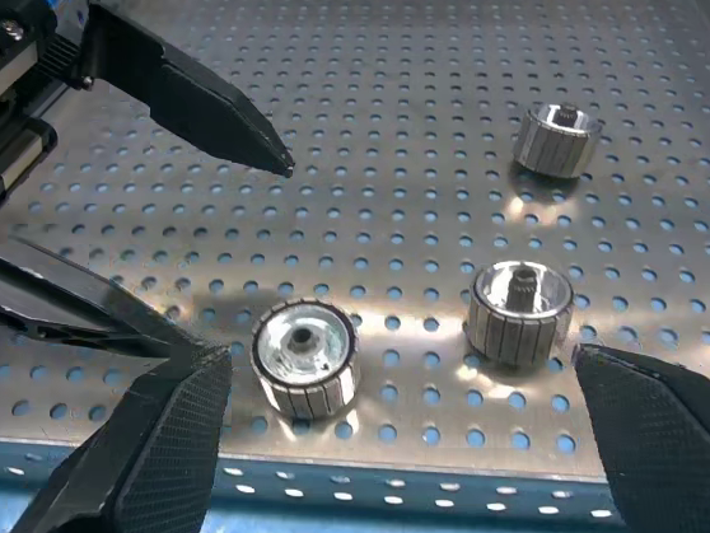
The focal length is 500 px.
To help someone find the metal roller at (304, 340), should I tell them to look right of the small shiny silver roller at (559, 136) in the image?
No
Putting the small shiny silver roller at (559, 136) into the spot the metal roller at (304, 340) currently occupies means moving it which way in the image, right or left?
Left
